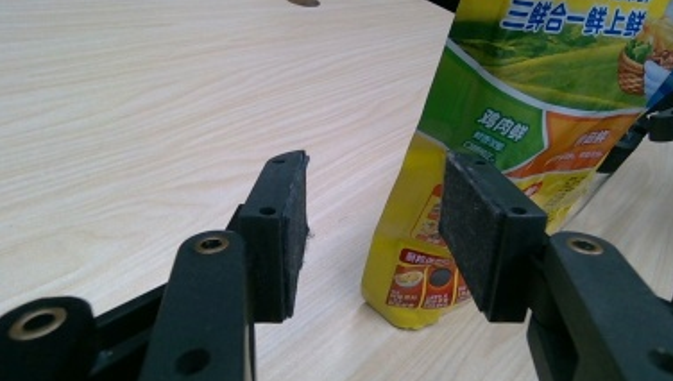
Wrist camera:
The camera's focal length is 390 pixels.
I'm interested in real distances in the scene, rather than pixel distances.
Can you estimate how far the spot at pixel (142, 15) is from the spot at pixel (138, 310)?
438 mm
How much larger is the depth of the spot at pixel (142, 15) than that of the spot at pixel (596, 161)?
253 mm
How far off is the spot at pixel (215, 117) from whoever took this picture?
307 mm
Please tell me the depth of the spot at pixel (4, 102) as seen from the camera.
274 mm
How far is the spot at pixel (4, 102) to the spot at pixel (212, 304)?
310 mm
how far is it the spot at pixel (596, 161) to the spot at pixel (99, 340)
183 mm
